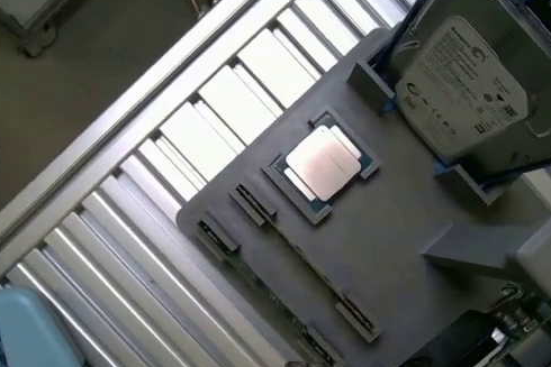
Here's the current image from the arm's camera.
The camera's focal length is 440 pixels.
<question>How wide is the processor chip seen at [322, 161], for grasping purposes?</question>
<answer>Looks like 4.3 centimetres.</answer>
<question>So how far away from us is the processor chip seen at [322, 161] in this picture?</question>
<answer>It's roughly 30.6 centimetres from the lens.</answer>
